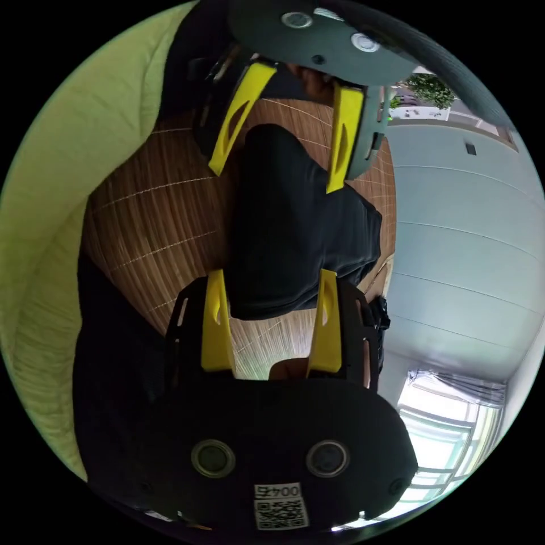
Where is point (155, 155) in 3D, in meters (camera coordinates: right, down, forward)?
(-0.144, -0.146, 0.124)

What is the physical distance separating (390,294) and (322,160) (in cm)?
185.8

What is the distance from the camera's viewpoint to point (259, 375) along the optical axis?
30.3 centimetres

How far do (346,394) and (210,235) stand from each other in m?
0.210

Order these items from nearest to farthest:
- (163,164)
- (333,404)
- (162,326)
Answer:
(333,404), (163,164), (162,326)

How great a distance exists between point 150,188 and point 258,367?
1.149 feet

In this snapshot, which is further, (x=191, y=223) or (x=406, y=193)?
(x=406, y=193)

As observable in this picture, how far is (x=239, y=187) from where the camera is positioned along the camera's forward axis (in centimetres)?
19.1

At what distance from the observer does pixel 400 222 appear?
4.097 feet

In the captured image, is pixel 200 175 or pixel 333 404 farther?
pixel 200 175

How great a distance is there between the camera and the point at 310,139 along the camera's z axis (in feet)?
0.861

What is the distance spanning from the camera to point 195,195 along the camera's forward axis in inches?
6.70

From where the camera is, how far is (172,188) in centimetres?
15.0

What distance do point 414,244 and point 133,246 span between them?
6.329 feet

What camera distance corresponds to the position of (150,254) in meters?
0.152

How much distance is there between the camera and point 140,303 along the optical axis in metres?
0.152

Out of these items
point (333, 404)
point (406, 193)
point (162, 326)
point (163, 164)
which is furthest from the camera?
point (406, 193)

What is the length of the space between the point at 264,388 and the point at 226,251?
0.631 feet

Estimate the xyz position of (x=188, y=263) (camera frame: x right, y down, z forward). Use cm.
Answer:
(-10.9, -1.7, 18.4)

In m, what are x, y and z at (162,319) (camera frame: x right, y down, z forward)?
(-0.146, 0.056, 0.173)

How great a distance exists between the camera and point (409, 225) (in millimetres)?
1187

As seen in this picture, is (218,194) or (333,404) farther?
(218,194)

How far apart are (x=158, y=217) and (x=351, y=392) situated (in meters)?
0.224
